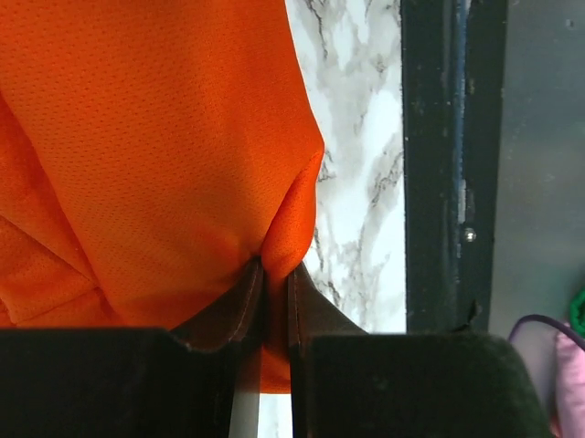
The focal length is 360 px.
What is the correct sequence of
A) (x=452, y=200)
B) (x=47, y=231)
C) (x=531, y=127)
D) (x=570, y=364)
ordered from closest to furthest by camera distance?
(x=47, y=231) → (x=452, y=200) → (x=531, y=127) → (x=570, y=364)

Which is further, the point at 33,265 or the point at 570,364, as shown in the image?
the point at 570,364

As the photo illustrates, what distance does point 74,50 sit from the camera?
0.089 metres

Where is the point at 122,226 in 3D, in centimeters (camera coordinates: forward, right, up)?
(11.1, -5.4, -0.1)

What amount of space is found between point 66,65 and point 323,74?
0.121 m

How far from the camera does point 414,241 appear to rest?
0.838 feet

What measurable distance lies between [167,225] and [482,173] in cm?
26.8

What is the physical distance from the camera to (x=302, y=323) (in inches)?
3.25

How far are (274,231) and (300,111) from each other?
0.134ft

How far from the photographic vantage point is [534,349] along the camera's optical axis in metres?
0.466

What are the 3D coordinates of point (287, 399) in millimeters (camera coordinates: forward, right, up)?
(206, -4, -102)

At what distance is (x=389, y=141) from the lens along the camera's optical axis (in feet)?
0.724

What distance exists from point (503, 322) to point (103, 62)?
424 millimetres

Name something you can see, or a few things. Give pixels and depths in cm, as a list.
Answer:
- t-shirt [156,147]: 10.4 cm

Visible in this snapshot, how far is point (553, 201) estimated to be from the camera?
406 mm

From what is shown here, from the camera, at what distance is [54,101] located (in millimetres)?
92

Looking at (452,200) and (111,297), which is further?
(452,200)

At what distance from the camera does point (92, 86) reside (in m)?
0.093
